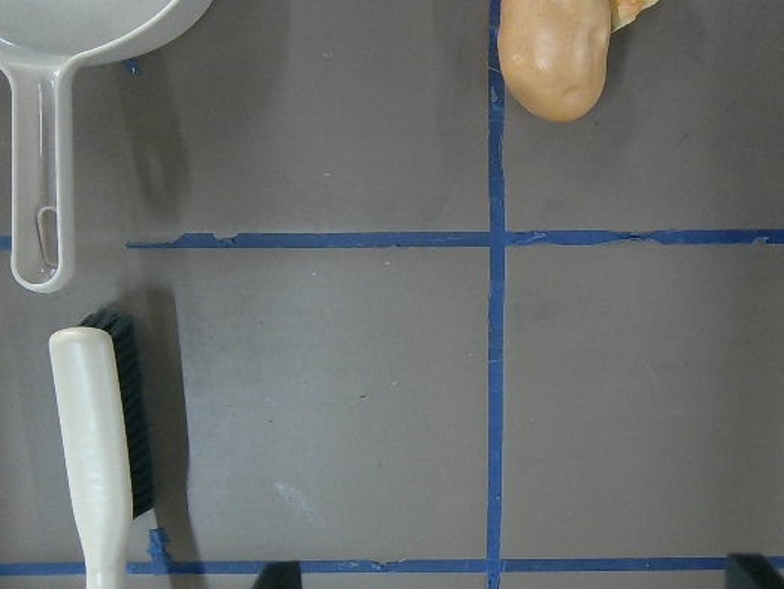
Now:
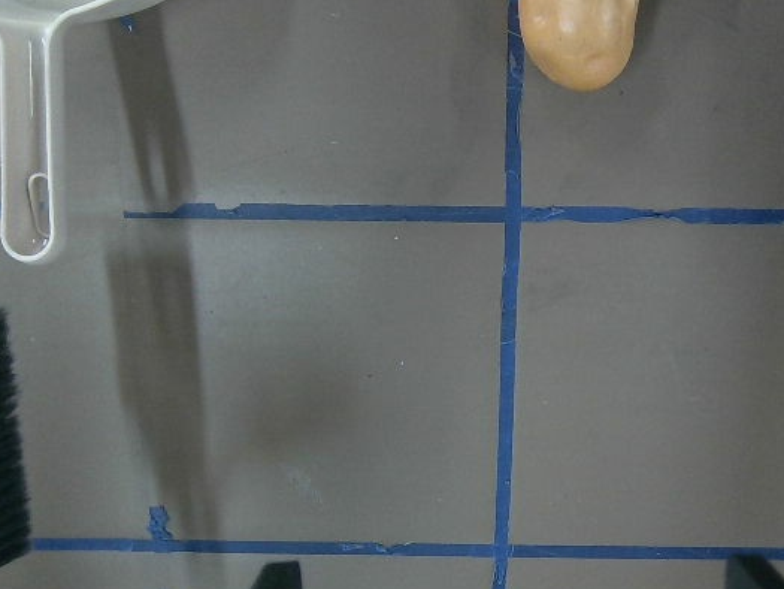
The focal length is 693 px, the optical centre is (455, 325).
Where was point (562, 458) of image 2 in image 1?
[550, 472]
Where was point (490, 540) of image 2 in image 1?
[482, 555]
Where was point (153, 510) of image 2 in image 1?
[153, 533]
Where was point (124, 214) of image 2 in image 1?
[126, 245]
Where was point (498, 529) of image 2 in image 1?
[489, 544]
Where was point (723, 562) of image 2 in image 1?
[711, 571]
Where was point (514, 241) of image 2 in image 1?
[499, 264]
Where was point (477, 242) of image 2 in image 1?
[464, 266]
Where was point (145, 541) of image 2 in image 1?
[145, 564]
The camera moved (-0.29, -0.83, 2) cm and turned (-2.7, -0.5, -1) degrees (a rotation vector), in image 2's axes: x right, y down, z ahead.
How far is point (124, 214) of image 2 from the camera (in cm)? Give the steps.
Match in image 1: (126, 245)
Lens distortion: small
Without the rotation = (126, 245) rotated by (2.7, 0.5, 1) degrees = (133, 206)
Shift in x = 133 - 124 = 9 px, too small to triangulate
Depth by eye ~ 44.3 cm
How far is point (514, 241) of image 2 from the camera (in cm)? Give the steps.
Match in image 1: (499, 264)
Lens distortion: small
Without the rotation = (499, 264) rotated by (2.7, 0.5, 1) degrees = (507, 232)
Shift in y = 232 - 241 = -9 px, too small to triangulate
Depth by eye ~ 44.4 cm
